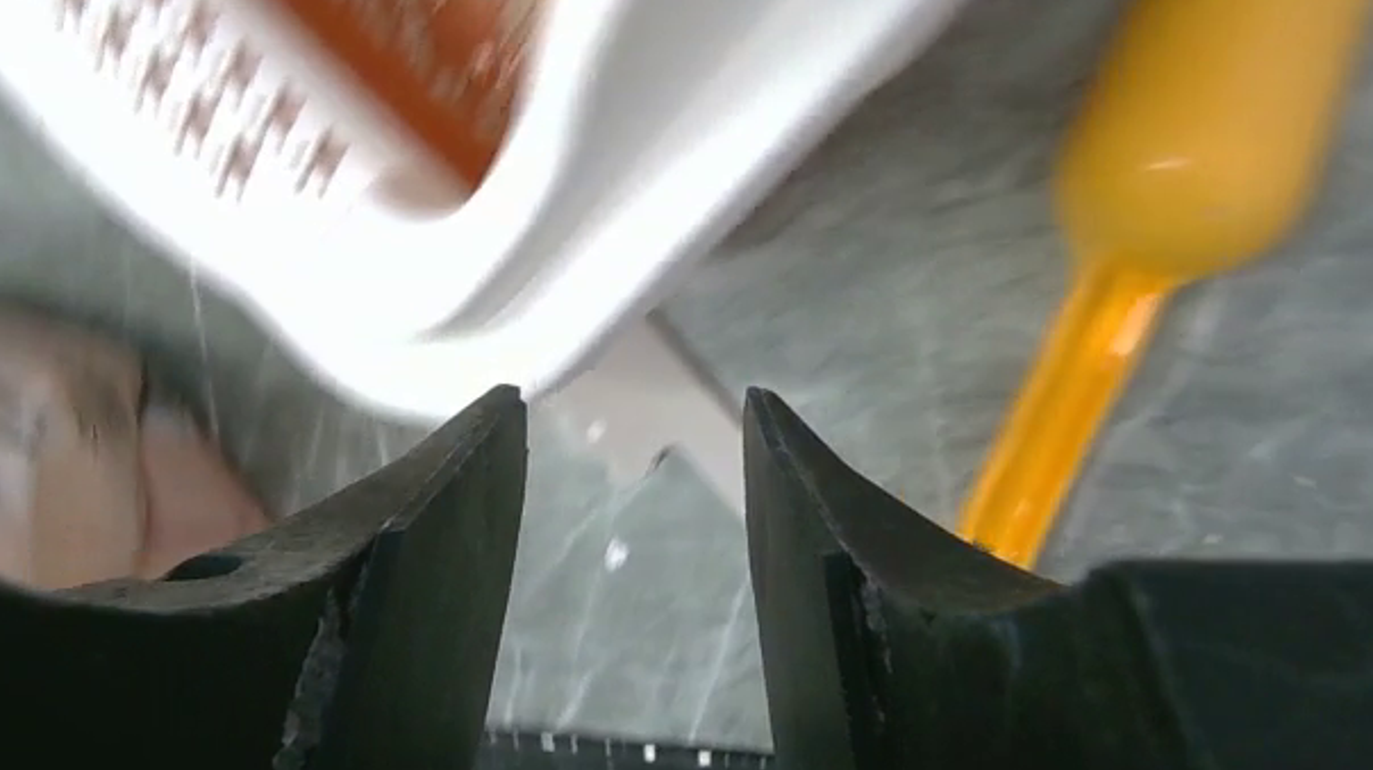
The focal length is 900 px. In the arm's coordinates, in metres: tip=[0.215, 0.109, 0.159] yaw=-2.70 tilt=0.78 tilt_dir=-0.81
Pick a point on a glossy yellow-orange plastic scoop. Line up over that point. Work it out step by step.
Glossy yellow-orange plastic scoop: pixel (1199, 139)
Going straight down, the gripper lands at: (792, 287)
Gap right in the image: about 0.107 m
Gap up in the image: about 0.046 m
Image right, in the arm's axes = (cos(yaw), sin(yaw)) = (cos(-2.70), sin(-2.70)) = (-0.904, -0.427)
Image up, in the arm's axes = (-sin(yaw), cos(yaw)) = (0.427, -0.904)
Move = gap right * image right + gap up * image up = 0.107 * (-0.904, -0.427) + 0.046 * (0.427, -0.904) = (-0.077, -0.087) m
Target = tip + move = (0.215, 0.109) + (-0.077, -0.087) = (0.138, 0.022) m
Distance to move = sqrt((-0.077)^2 + (-0.087)^2) = 0.116 m
Already lined up (within 0.02 m)? 0.116 >= 0.02, so no
